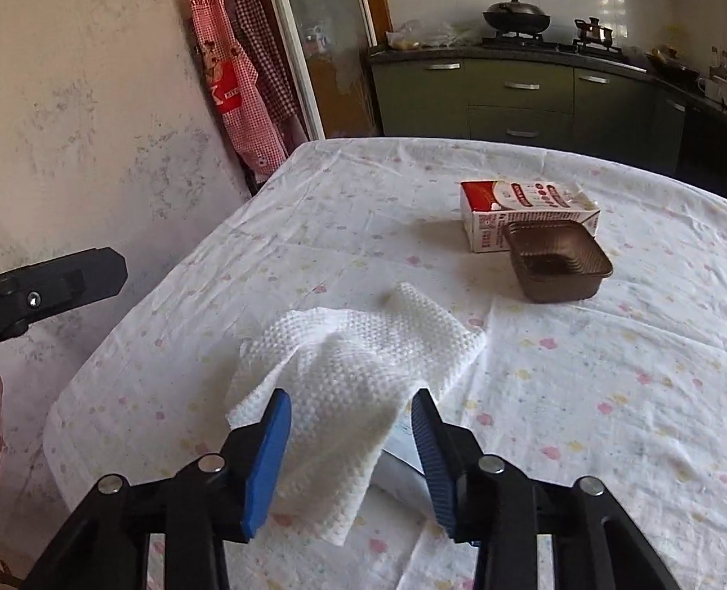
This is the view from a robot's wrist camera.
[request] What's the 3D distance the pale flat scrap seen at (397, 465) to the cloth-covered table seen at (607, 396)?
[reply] about 5.1 inches
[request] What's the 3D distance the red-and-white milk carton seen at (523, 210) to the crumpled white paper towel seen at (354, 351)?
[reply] about 6.7 inches
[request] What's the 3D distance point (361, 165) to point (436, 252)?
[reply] about 7.8 inches
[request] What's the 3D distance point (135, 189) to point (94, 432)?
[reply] about 31.3 inches
